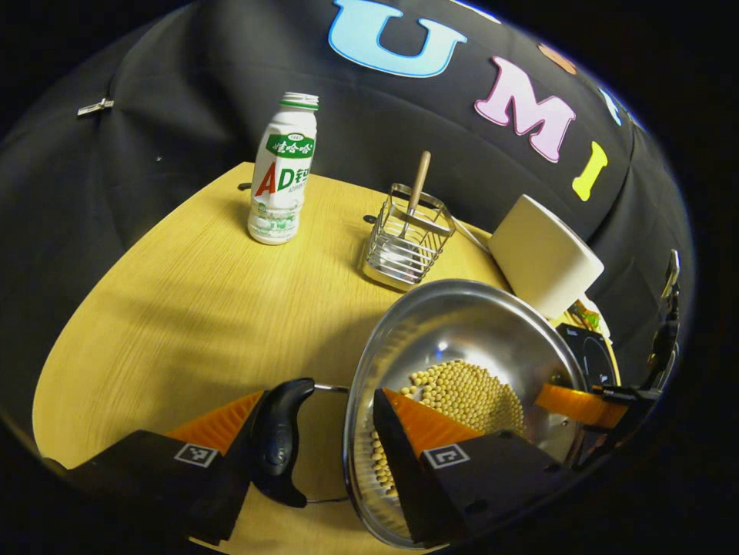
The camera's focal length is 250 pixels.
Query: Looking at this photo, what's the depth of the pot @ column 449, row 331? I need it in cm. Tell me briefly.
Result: It's about 22 cm away.
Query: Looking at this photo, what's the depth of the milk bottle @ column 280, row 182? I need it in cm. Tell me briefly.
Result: It's about 21 cm away.
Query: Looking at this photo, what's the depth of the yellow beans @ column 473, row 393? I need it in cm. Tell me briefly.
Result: It's about 20 cm away.
